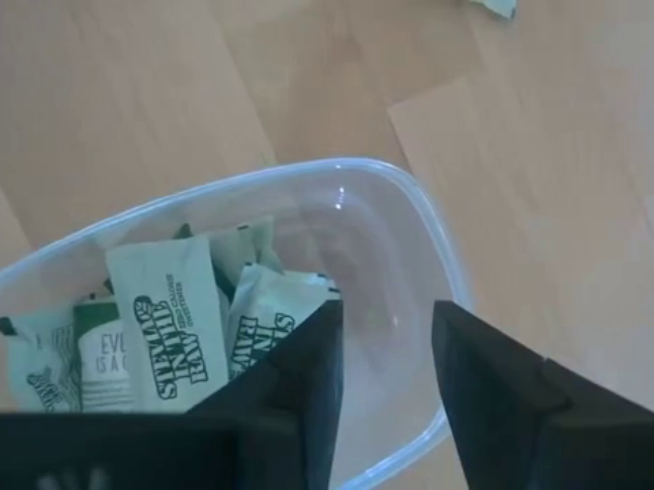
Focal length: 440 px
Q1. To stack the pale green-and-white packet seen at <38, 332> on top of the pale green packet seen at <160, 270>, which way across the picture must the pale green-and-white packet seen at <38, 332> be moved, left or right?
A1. right

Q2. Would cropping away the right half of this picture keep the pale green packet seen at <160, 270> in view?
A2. yes

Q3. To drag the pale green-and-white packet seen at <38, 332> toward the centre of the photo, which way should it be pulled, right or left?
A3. right

